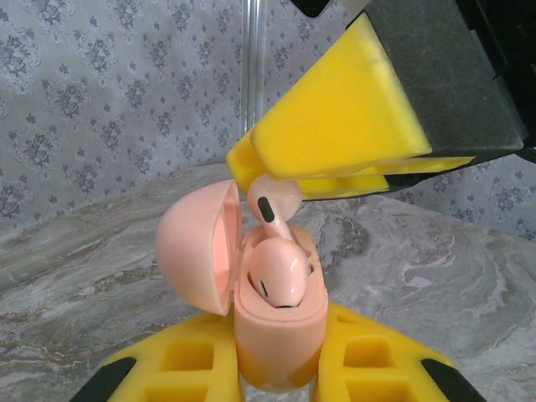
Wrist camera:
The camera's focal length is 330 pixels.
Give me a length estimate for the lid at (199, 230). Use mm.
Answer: close to 27 millimeters
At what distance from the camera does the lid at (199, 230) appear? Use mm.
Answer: Roughly 67 millimeters.
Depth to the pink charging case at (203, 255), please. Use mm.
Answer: About 65 millimeters.
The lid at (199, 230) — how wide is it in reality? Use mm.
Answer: Close to 18 millimeters.
